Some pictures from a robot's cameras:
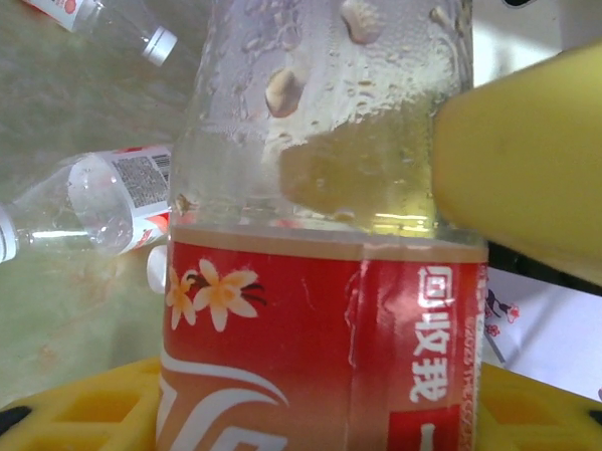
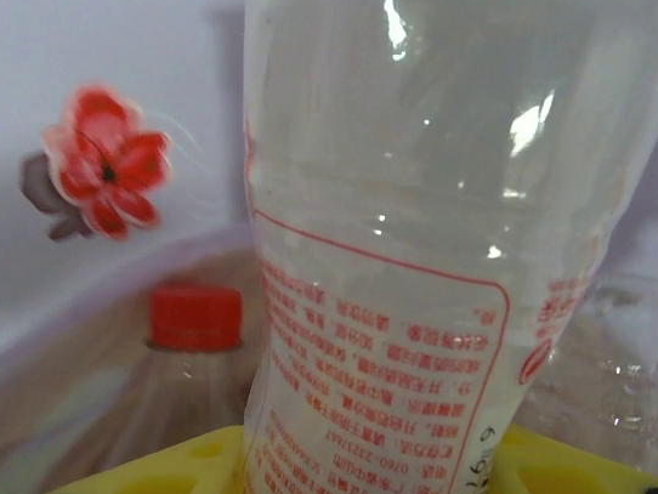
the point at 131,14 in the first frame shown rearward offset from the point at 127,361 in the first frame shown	8.7 centimeters.
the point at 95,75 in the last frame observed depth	26.2 centimeters.
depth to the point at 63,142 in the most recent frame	28.1 centimeters.
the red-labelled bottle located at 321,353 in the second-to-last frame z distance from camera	4.9 centimeters.
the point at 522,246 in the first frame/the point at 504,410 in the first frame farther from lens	The point at 504,410 in the first frame.
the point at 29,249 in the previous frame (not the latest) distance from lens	20.6 centimeters.
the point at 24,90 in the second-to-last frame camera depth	28.2 centimeters.
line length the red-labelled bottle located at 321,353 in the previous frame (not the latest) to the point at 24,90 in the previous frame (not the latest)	32.9 centimeters.
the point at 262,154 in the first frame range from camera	5.7 centimeters.
